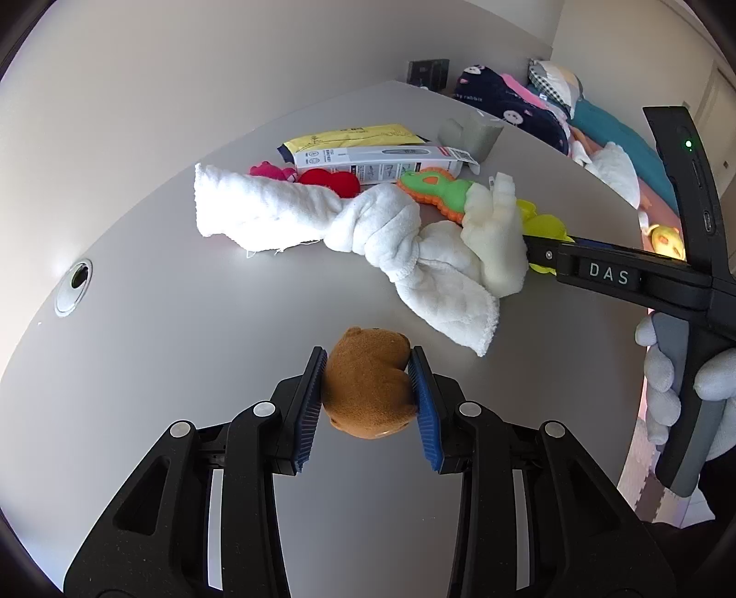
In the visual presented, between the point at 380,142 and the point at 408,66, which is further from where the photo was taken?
the point at 408,66

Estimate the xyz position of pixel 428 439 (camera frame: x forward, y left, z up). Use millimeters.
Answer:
(76, -18, -44)

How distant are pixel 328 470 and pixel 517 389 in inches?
4.63

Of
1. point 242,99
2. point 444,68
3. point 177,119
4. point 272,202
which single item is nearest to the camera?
point 272,202

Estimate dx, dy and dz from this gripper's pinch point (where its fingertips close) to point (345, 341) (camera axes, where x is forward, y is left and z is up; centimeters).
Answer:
(-2.1, 0.9, 1.6)

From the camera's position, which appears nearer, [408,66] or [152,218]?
[152,218]

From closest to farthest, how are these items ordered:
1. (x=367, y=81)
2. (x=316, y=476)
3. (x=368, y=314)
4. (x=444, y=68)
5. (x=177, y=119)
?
(x=316, y=476) → (x=368, y=314) → (x=177, y=119) → (x=367, y=81) → (x=444, y=68)

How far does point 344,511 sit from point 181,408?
0.106 m

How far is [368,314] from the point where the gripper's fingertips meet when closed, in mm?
44

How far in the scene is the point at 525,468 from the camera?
61 millimetres

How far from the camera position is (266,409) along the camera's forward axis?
0.246 ft

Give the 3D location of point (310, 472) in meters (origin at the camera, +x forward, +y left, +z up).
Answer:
(0.120, 0.029, -0.090)

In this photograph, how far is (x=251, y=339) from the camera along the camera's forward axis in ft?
0.508

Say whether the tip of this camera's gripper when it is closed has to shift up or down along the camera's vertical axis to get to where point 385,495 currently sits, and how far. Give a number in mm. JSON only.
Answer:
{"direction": "down", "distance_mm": 66}

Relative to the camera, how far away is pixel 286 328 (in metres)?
0.160

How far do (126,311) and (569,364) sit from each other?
0.324 metres

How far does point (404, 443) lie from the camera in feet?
0.431

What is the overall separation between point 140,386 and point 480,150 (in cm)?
34.5

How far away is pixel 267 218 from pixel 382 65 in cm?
43.3

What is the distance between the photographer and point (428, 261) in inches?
6.62

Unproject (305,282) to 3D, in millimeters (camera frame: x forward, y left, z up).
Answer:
(177, 40, 7)

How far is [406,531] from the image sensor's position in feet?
0.345

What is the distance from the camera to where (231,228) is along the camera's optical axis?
0.487 feet

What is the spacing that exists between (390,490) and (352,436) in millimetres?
35

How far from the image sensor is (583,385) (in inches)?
5.88

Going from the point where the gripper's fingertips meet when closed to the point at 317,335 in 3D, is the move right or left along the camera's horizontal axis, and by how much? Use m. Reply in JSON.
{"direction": "left", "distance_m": 0.029}

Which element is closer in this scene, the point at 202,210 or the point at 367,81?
the point at 202,210
